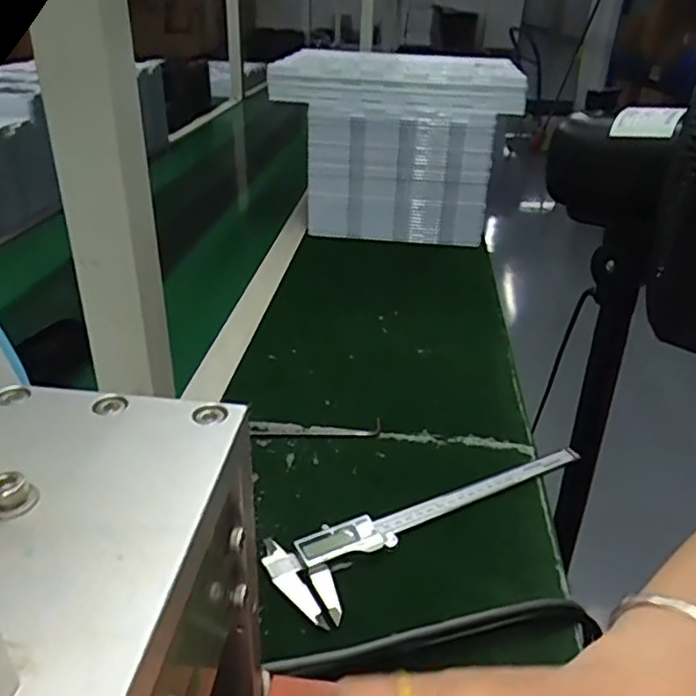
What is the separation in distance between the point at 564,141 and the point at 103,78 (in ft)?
1.599

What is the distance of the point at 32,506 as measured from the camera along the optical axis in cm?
14.9

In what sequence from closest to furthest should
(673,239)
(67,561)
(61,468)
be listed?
(67,561) → (61,468) → (673,239)

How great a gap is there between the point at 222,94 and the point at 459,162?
1475 mm

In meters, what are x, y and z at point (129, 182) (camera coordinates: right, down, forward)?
(-0.131, -0.100, 0.381)

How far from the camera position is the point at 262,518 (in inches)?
18.88

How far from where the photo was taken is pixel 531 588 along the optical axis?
0.417 m

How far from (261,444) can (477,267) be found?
0.481 m

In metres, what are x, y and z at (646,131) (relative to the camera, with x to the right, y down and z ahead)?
(0.280, -0.203, 0.596)

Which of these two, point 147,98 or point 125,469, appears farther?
point 147,98

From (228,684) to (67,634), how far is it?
141mm

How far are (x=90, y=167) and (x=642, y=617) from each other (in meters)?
0.360

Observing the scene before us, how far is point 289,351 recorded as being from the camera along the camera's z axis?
0.697 m

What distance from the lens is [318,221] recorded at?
100.9 cm

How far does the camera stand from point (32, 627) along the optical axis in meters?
0.121

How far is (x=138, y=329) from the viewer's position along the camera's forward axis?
16.29 inches

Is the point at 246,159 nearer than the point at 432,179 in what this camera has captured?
No

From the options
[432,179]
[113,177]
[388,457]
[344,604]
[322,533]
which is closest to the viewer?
[113,177]

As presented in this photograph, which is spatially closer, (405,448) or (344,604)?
(344,604)

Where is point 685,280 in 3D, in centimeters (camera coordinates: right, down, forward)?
(34.8, -6.9, 65.3)

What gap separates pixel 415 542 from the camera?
454 mm

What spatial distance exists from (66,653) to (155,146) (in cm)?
160.6

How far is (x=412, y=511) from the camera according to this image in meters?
0.483
